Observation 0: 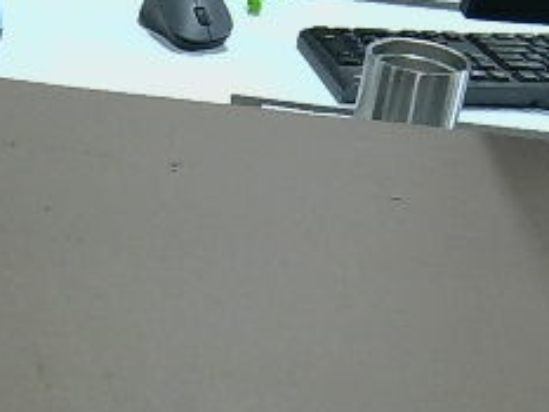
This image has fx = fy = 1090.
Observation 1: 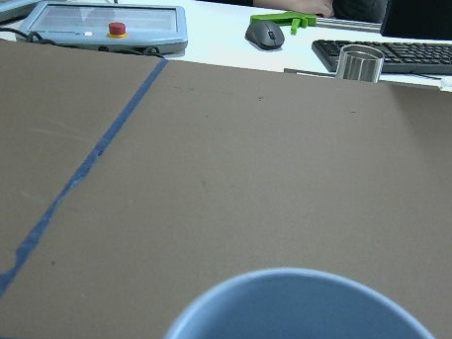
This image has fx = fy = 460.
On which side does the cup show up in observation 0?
right
